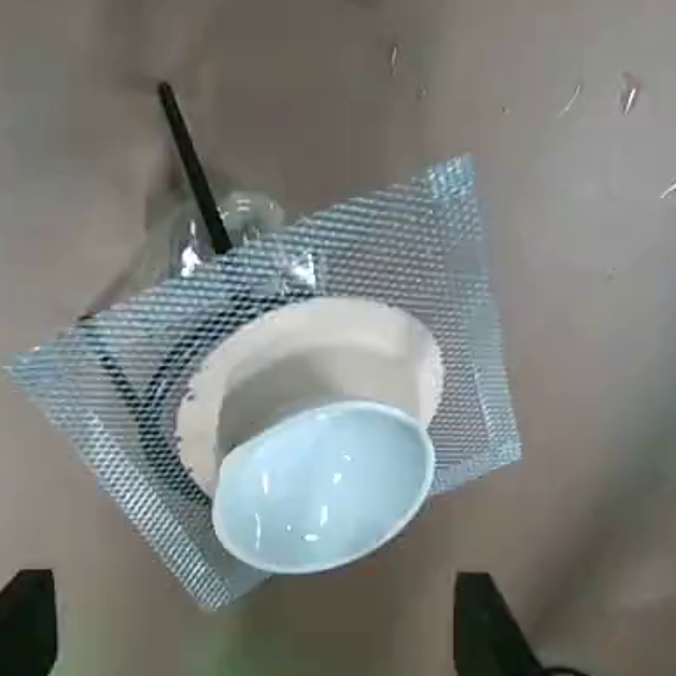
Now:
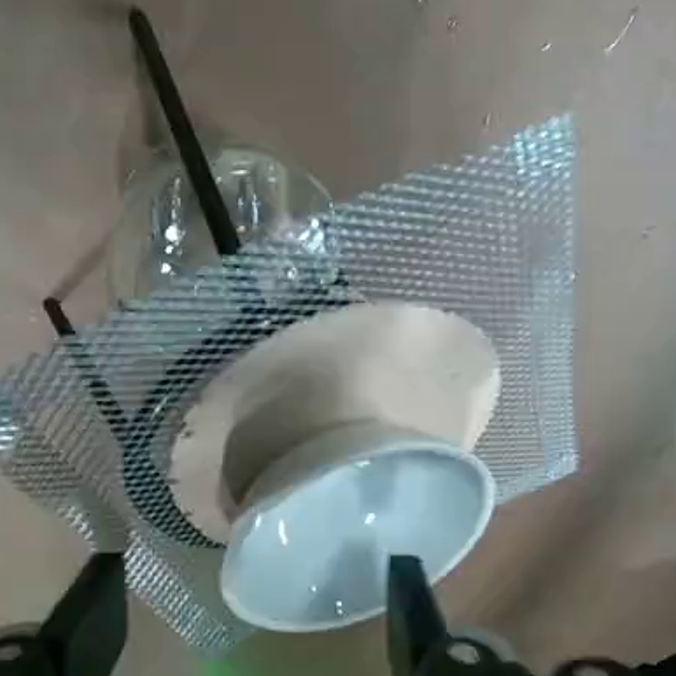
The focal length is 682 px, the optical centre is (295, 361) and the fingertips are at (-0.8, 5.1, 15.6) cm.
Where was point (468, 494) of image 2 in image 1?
[411, 453]
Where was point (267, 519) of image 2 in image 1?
[249, 464]
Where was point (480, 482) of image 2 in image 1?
[422, 445]
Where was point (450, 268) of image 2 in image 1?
[390, 272]
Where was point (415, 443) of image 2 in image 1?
[363, 403]
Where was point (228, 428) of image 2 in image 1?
[222, 395]
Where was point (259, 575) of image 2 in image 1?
[244, 516]
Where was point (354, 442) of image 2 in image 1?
[318, 402]
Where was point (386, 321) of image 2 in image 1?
[342, 310]
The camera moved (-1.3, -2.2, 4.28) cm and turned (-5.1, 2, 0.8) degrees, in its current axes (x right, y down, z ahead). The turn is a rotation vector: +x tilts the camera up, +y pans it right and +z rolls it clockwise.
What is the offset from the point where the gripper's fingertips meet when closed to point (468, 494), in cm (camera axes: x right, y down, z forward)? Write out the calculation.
Same point in image 1: (411, 453)
Lens distortion: small
Without the rotation = (411, 453) rotated by (5.1, -2, -0.8) degrees = (387, 390)
Disparity in y = 390 - 494 = -104 px
Pixels from centre = 390 - 361 = 29 px
Depth = (focal length * move down - pixels from centre * move ahead) / disparity = (682 * (-2.2) - 29 * 4.28) / (-104) = (-1500.4 - 124.12) / (-104) = -1624.52 / (-104) = 15.6 cm
Right of the camera = (x - centre x) * depth / focal length = (468 - 295) * 15.6 / 682 = 4.0 cm
Down from the camera = (y - centre y) * depth / focal length = (494 - 361) * 15.6 / 682 = 3.0 cm
Offset = (right, down, depth) - fingertips = (4.0, 3.0, 15.6) - (-0.8, 5.1, 15.6) = (4.8, -2.1, 0.0) cm
Would closing now pinch that exact spot? no
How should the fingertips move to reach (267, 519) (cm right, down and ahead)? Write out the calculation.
Same point in image 1: (249, 464)
Lens distortion: small
Without the rotation = (249, 464) rotated by (5.1, -2, -0.8) degrees = (227, 404)
Disparity in y = 404 - 519 = -115 px
Pixels from centre = 404 - 361 = 43 px
Depth = (focal length * move down - pixels from centre * move ahead) / disparity = (682 * (-2.2) - 43 * 4.28) / (-115) = (-1500.4 - 184.04) / (-115) = -1684.44 / (-115) = 14.6 cm
Right of the camera = (x - centre x) * depth / focal length = (267 - 295) * 14.6 / 682 = -0.6 cm
Down from the camera = (y - centre y) * depth / focal length = (519 - 361) * 14.6 / 682 = 3.4 cm
Offset = (right, down, depth) - fingertips = (-0.6, 3.4, 14.6) - (-0.8, 5.1, 15.6) = (0.2, -1.7, -1.0) cm
Would closing now pinch that exact spot? maybe
